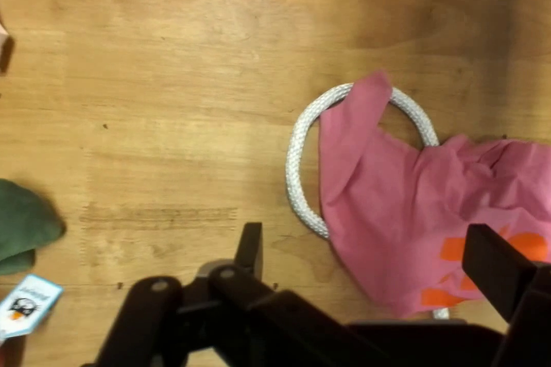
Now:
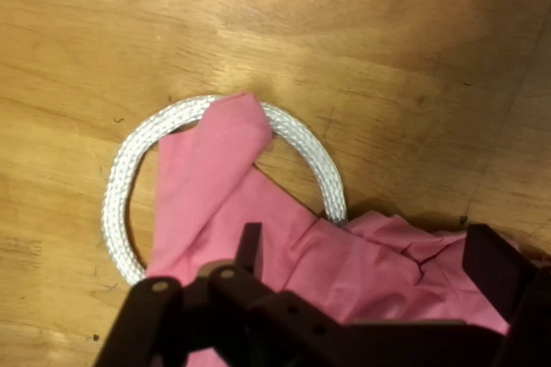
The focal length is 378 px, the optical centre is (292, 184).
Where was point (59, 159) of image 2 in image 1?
[252, 143]
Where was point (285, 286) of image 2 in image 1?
[412, 198]
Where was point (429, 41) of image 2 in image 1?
[455, 40]
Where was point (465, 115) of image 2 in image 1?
[485, 74]
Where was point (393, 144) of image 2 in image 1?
[451, 98]
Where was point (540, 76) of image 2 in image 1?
[516, 48]
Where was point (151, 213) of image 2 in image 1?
[314, 170]
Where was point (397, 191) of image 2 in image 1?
[461, 126]
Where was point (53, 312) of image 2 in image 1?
hidden
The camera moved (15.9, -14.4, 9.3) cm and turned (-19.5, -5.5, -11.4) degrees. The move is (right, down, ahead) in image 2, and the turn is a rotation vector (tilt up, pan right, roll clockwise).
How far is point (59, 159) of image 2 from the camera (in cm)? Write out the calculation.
In image 1: (252, 143)
Lens distortion: small
With the camera's turn undone = (252, 143) rotated by (19.5, 5.5, 11.4) degrees = (310, -1)
Shift in x = 310 - 59 = 251 px
Pixels from centre = 310 - 292 = 18 px
Depth = (focal length * move right - pixels from centre * move ahead) / shift = (378 * 15.9 - 18 * 9.3) / 251 = (6010.2 - 167.4) / 251 = 5842.8 / 251 = 23.3 cm
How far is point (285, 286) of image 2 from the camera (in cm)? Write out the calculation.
In image 1: (412, 198)
Lens distortion: small
With the camera's turn undone = (412, 198) rotated by (19.5, 5.5, 11.4) degrees = (466, 94)
Shift in y = 94 - 286 = -192 px
Pixels from centre = 94 - 184 = -90 px
Depth = (focal length * move down - pixels from centre * move ahead) / shift = (378 * (-14.4) - (-90) * 9.3) / (-192) = (-5443.2 - (-837)) / (-192) = -4606.2 / (-192) = 24.0 cm
